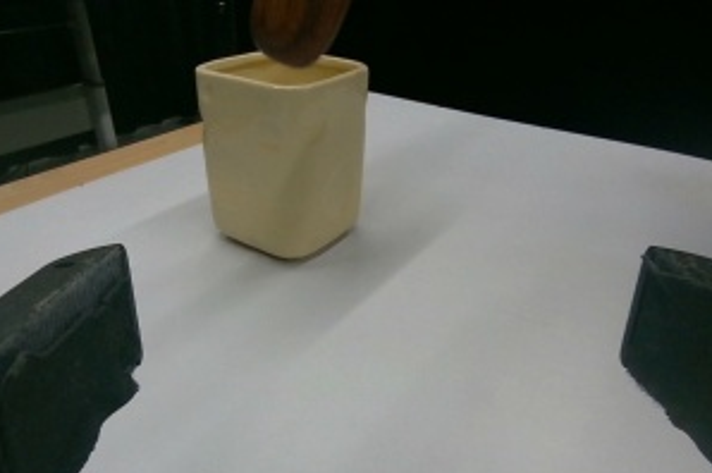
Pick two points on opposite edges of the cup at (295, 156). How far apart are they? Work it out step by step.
Actual size ≈ 9.7 cm
Opposite edges: (206, 156), (364, 156)
Size in the image = 364 - 206 = 158 px
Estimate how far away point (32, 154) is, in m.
1.615
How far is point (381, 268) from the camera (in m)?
0.332
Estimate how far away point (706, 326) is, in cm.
7.3
